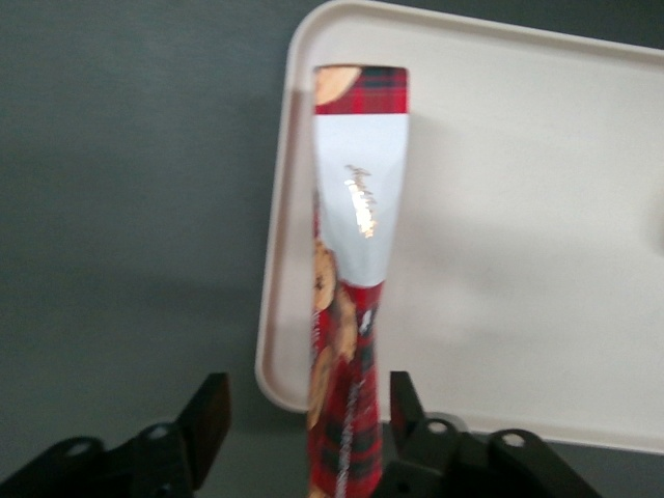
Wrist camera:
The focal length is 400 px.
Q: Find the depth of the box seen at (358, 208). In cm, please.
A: 16.9cm
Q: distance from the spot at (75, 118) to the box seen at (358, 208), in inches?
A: 7.9in
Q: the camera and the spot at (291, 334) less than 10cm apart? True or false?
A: False
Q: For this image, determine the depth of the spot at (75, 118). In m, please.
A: 0.250m
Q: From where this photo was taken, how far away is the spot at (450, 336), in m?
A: 0.291m
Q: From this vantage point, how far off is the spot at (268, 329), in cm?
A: 28.5cm
